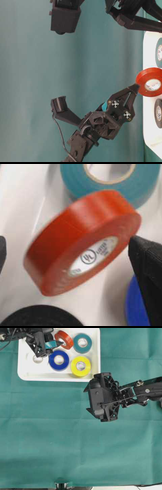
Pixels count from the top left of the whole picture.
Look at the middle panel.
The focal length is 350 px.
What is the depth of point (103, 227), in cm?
16.3
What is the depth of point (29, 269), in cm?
17.5
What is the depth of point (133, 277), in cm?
21.5
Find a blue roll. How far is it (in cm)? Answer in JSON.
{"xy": [140, 313], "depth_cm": 20.9}
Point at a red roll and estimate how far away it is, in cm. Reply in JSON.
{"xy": [81, 241], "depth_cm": 16.1}
